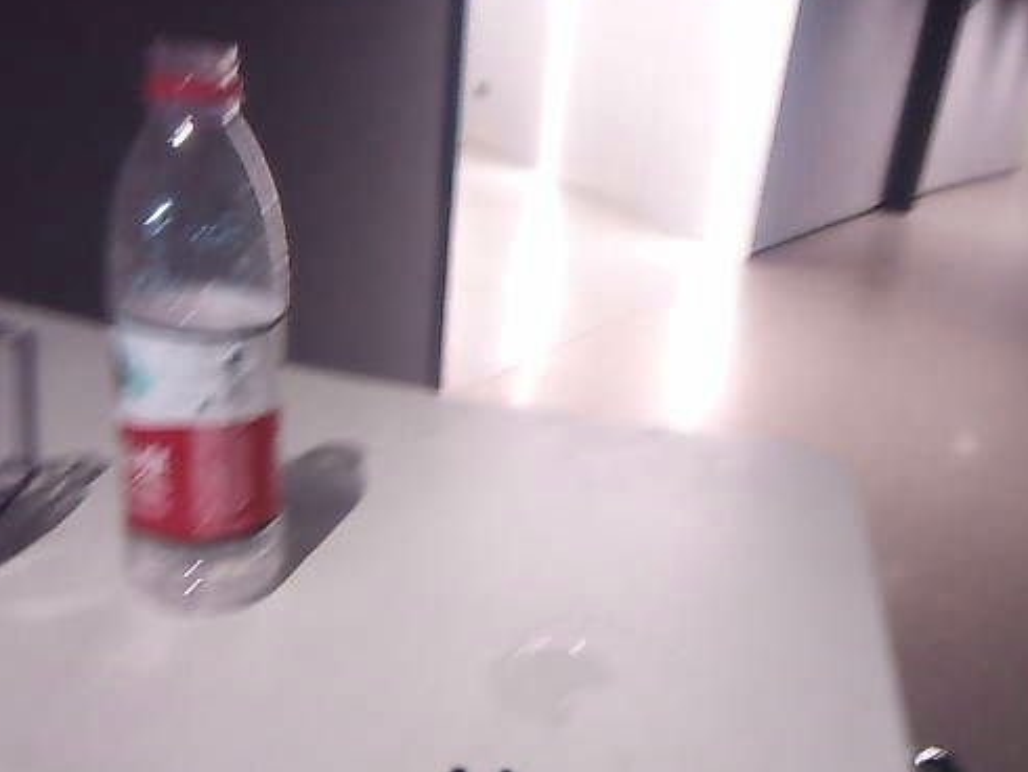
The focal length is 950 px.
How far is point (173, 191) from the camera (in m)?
0.354
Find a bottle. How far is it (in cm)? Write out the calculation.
Location: (198, 252)
Edge pixels: (198, 43), (198, 609)
Apparent span = 609 - 43 = 566 px
Actual span ~ 22.9 cm
Depth = focal length * actual span / apparent span = 950 * 22.9 / 566 = 38.4 cm
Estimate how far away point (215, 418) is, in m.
0.380
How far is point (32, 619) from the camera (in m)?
0.401
